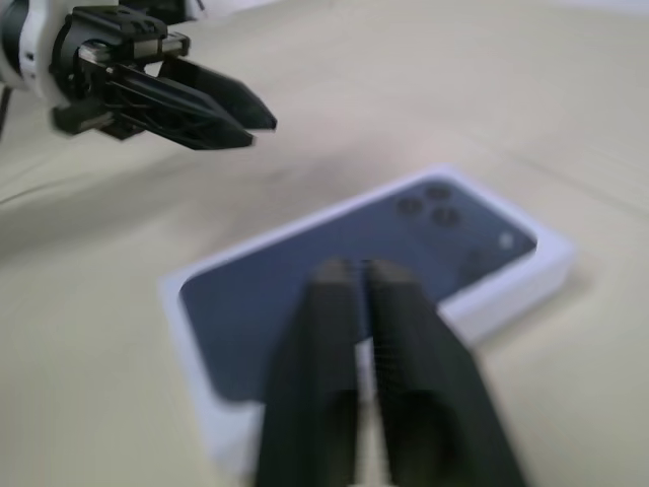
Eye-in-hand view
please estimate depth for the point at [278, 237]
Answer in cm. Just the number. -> 19.5
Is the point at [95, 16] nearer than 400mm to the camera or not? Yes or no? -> Yes
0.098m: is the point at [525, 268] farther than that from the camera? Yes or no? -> Yes
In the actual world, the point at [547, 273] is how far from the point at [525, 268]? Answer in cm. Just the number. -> 1.2
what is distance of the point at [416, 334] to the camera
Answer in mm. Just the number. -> 67
